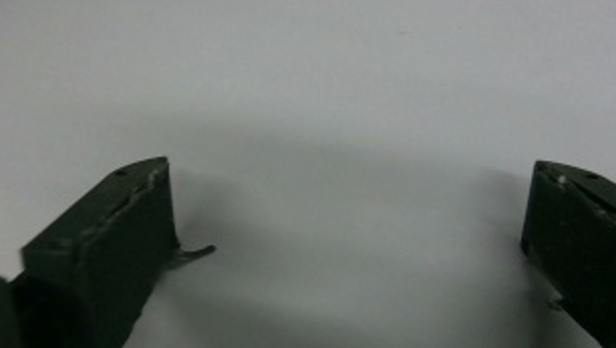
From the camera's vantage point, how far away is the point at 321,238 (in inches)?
4.05

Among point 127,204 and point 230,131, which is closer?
point 127,204

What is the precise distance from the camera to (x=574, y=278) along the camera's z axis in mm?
75

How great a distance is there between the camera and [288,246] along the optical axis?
0.334ft

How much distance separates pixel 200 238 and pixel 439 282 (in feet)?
0.18

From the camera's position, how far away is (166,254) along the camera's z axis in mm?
94

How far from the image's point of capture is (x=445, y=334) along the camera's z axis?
0.09 meters

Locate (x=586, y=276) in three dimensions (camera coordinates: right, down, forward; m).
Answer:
(0.046, 0.017, 0.072)

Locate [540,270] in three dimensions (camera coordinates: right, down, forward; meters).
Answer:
(0.050, 0.021, 0.094)

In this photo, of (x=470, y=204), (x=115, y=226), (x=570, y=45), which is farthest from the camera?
(x=570, y=45)

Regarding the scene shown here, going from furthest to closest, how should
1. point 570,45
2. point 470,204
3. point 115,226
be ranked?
1. point 570,45
2. point 470,204
3. point 115,226

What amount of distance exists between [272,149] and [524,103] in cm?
7.0

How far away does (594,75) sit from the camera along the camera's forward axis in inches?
4.89

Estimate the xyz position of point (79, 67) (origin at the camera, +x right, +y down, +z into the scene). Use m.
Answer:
(-0.066, -0.031, 0.124)

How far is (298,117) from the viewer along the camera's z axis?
0.384 feet

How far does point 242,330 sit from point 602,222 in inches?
2.76

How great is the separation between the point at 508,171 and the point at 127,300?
0.299 ft

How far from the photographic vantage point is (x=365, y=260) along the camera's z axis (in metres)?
0.10

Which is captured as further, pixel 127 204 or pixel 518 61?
pixel 518 61

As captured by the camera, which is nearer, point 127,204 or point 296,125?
point 127,204

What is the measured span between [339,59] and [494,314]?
3.05 inches

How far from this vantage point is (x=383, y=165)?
11.1 centimetres

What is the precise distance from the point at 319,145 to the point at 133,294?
0.191 ft
